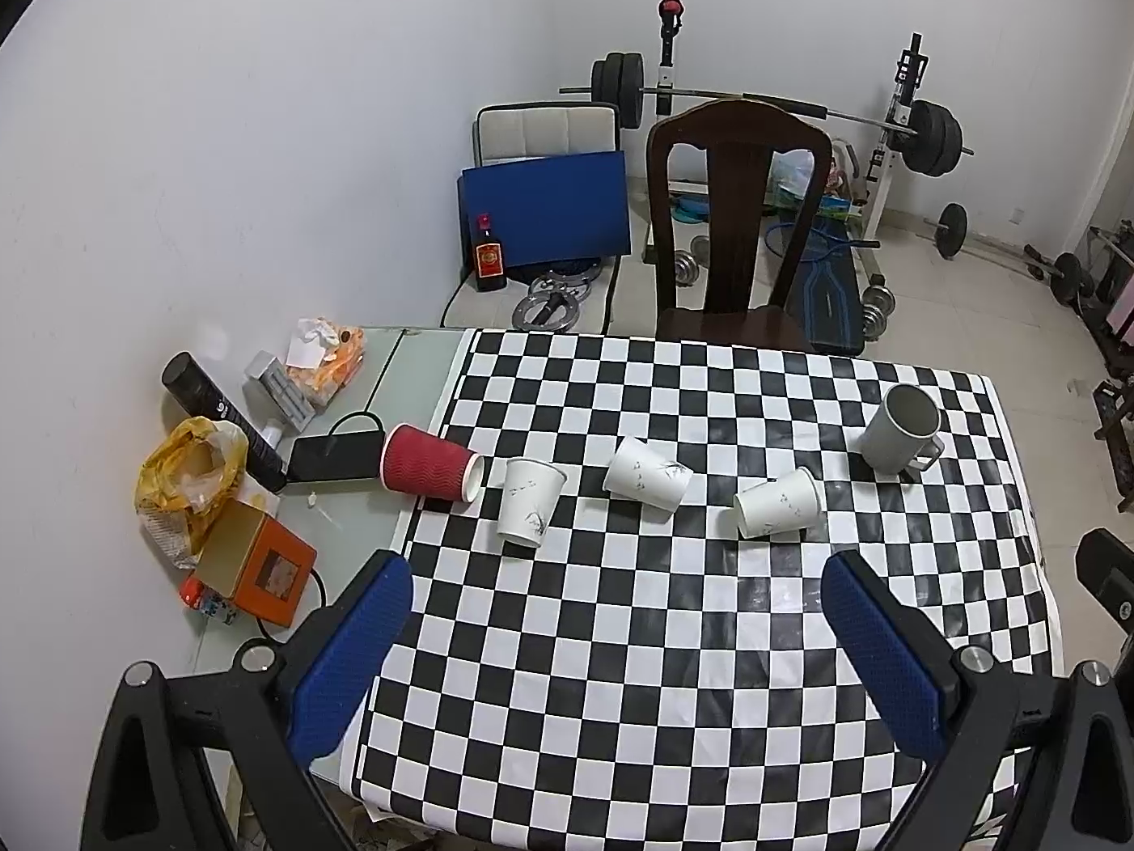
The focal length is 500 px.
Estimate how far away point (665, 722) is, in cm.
44.4
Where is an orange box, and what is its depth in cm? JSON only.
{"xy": [256, 565], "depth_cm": 44.2}
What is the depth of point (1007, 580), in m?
0.494
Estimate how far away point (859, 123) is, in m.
1.875
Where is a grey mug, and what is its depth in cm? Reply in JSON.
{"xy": [899, 433], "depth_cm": 53.8}
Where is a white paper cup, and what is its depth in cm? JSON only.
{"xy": [531, 489], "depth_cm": 54.6}
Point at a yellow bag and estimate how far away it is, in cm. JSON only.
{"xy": [189, 474], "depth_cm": 41.8}
